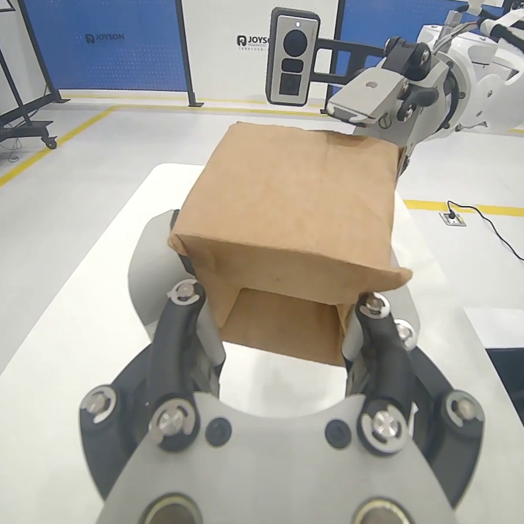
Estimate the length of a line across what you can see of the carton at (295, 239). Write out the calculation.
True size ≈ 7.3 cm
Edges: (178, 214), (392, 260)
Size in pixels = √((392 - 178)² + (260 - 214)²) = 219 px
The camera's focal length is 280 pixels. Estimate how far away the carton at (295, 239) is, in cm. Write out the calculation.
Depth = focal length · true size / size in pixels = 280 · 7.3 / 219 = 9.3 cm
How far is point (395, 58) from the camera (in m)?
0.154
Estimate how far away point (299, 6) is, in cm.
233.8
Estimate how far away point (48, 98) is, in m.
2.827
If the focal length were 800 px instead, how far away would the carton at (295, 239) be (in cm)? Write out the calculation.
Depth = focal length · true size / size in pixels = 800 · 7.3 / 219 = 26.7 cm
